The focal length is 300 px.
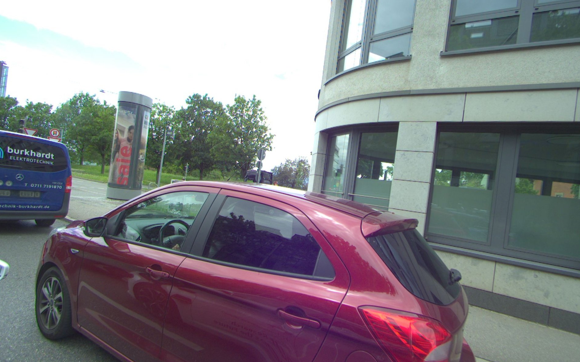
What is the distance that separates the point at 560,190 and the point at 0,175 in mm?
8963

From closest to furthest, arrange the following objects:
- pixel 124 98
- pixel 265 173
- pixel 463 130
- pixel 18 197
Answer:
1. pixel 463 130
2. pixel 18 197
3. pixel 124 98
4. pixel 265 173

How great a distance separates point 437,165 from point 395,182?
0.76m

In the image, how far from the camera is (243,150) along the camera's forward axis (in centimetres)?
3139

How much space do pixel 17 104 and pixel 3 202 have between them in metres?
63.2

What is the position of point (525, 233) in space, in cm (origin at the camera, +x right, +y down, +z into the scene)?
(355, 77, 450)

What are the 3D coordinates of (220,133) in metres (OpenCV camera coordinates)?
(-7.71, -5.10, 33.61)

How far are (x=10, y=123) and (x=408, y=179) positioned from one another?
6105cm

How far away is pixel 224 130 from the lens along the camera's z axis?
34.2m

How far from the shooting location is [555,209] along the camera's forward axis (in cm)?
437

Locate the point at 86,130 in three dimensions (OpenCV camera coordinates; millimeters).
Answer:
(-26552, -6410, 39677)

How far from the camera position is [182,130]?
39748 mm

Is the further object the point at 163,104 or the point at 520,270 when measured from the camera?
the point at 163,104

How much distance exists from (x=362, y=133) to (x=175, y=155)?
42.7 meters

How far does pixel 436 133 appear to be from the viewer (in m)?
5.07

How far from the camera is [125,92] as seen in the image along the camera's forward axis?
1383 centimetres

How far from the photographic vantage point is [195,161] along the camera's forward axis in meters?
39.6

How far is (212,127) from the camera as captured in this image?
1590 inches

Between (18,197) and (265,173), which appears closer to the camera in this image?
(18,197)

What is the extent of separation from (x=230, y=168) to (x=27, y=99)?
3481 cm

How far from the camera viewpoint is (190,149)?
46076 mm

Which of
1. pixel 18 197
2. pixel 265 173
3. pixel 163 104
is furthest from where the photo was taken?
pixel 163 104

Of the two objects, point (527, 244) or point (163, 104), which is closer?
point (527, 244)
